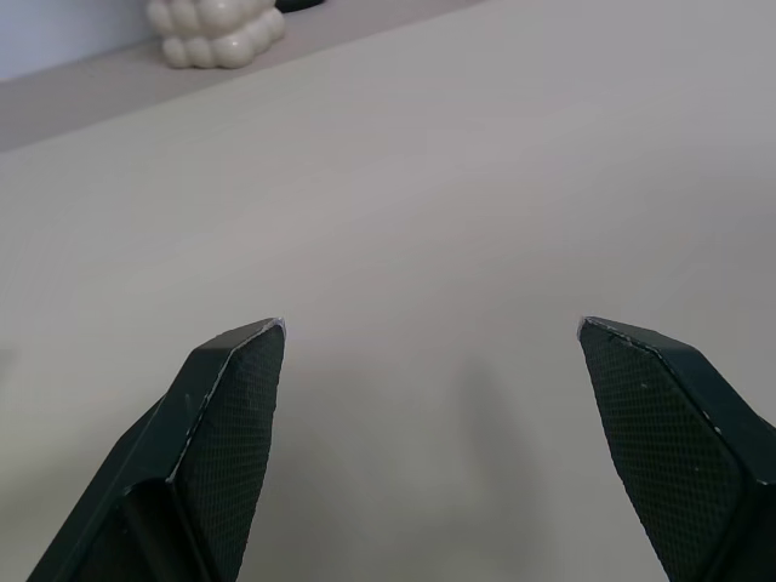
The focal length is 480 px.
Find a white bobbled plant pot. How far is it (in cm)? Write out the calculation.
Location: (216, 32)
Edges: (159, 34), (284, 34)
Apparent span = 284 - 159 = 125 px
Actual span ~ 10.8 cm
Distance = focal length * actual span / apparent span = 480 * 10.8 / 125 = 41.5 cm
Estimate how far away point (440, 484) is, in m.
0.12
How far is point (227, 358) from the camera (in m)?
0.07
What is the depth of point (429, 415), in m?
0.14
